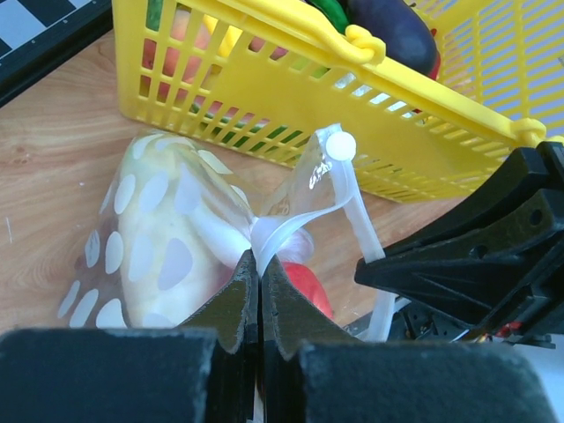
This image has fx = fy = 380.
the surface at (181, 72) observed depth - 271 millimeters
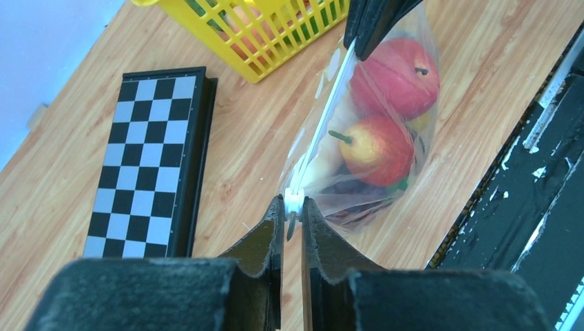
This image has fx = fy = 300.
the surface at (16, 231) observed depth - 526 millimeters
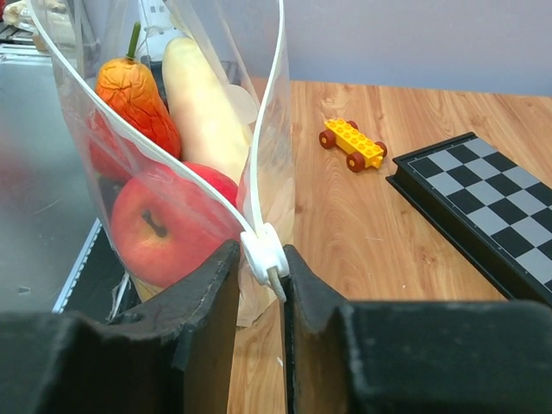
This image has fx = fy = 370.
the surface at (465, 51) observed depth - 720 millimeters
